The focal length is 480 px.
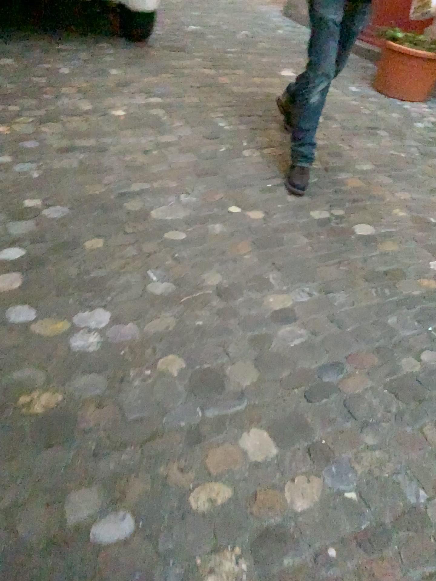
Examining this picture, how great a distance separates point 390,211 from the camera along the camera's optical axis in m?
2.34

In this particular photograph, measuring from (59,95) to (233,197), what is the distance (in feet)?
4.64

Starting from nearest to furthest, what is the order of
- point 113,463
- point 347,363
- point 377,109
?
point 113,463 < point 347,363 < point 377,109

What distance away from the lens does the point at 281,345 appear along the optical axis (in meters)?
1.55

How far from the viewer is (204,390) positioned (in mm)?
1370

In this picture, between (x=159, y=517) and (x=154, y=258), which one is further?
(x=154, y=258)

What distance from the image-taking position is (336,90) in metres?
3.62

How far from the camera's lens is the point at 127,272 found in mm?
1704

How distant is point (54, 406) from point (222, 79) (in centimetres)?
293

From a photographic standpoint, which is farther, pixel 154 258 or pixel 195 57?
pixel 195 57

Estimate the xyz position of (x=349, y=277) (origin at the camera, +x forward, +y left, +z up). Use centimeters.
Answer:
(188, -52, 3)

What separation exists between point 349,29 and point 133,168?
119cm

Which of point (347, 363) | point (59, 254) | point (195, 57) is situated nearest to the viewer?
point (347, 363)

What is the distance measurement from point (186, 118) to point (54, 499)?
7.62 ft

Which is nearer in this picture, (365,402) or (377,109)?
(365,402)

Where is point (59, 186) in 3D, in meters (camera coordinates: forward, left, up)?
(2.08, 0.68, 0.42)

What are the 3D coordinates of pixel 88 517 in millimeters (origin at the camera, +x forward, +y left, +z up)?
(1056, 282, -512)

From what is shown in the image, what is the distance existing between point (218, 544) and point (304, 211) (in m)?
1.53

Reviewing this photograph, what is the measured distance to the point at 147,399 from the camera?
51.9 inches

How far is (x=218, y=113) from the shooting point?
2.98 metres

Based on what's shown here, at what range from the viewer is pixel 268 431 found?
1.29 metres

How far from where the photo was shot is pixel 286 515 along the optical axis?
1.12 metres

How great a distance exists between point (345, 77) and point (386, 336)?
2.93 metres
